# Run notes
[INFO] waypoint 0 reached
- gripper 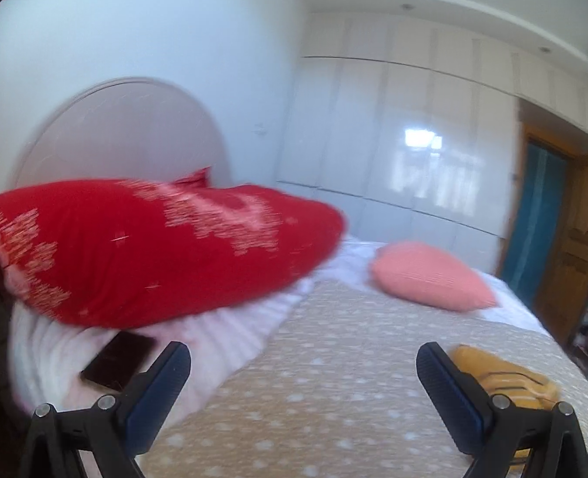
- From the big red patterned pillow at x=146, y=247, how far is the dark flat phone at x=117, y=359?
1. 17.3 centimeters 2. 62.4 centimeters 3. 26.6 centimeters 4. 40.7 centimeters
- 1
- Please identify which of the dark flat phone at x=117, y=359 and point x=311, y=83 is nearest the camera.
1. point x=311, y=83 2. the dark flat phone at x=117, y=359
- 2
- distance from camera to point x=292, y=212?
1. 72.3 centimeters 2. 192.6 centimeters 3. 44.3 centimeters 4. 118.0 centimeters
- 1
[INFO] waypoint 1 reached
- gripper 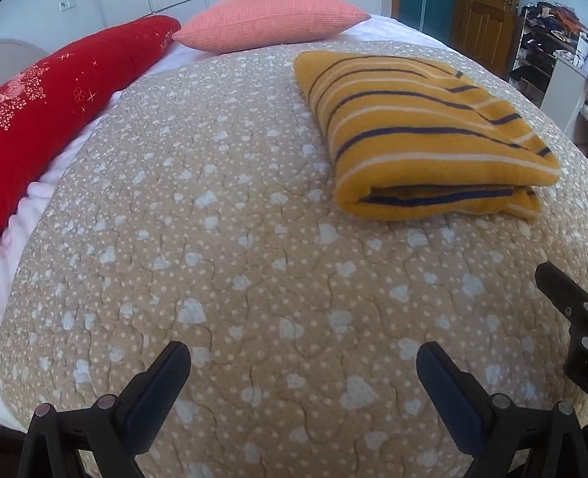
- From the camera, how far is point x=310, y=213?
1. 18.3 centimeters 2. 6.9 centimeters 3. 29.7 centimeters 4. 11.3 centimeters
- 1
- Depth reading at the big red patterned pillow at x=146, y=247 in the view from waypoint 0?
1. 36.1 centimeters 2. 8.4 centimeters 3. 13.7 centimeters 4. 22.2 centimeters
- 1
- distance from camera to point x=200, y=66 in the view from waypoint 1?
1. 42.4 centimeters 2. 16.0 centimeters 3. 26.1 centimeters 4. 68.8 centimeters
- 1
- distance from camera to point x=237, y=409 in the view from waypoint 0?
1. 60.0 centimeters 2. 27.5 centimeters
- 2
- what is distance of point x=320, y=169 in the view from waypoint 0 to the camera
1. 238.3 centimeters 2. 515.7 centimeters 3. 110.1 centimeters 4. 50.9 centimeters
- 1
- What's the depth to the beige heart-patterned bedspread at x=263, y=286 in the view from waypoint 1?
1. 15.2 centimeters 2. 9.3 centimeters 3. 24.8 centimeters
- 1
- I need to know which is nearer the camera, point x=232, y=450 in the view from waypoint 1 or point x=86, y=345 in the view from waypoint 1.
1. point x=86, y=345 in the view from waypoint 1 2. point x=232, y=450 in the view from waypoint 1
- 2
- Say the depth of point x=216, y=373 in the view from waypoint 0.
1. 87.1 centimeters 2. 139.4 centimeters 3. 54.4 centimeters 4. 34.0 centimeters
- 4
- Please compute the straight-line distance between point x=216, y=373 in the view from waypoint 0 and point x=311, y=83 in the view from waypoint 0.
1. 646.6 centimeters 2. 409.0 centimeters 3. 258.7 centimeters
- 3
